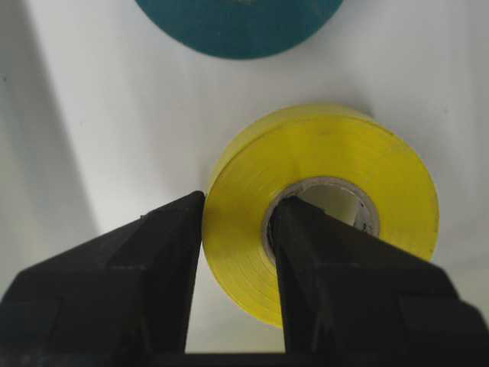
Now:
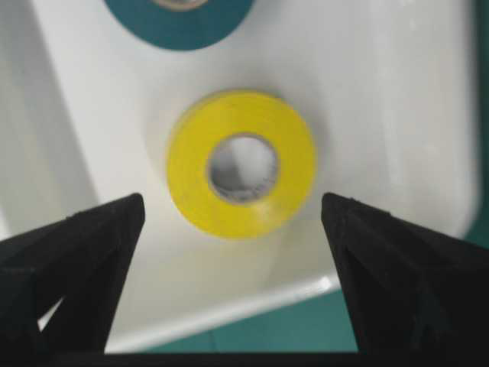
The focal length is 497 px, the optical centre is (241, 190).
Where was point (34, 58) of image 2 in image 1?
[18, 64]
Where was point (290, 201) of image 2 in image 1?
hidden
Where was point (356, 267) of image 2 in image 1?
on the gripper
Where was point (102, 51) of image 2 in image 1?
[115, 57]
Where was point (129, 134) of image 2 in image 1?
[150, 173]
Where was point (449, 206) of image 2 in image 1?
out of view
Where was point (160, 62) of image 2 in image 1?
[198, 74]
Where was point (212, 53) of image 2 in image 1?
[273, 64]
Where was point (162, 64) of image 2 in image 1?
[200, 77]
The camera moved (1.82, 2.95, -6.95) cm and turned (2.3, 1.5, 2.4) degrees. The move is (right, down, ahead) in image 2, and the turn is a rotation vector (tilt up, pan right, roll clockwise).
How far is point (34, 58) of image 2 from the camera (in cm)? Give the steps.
In image 1: (18, 64)
Lens distortion: small
Corrected for the turn = (18, 64) rotated by (-2.3, -1.5, -2.4) degrees = (0, 93)
Disparity in y = 93 − 58 = 35 px
Pixels from centre = 93 − 190 = -97 px
Depth = (focal length × move down − pixels from centre × move ahead) ÷ disparity = (497 × 2.95 − (-97) × (-6.95)) ÷ 35 = (1466.15 − 674.15) ÷ 35 = 792 ÷ 35 = 22.6 cm
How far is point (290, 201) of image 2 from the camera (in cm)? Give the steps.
In image 1: hidden, so can't triangulate
Depth ≈ 24.9 cm
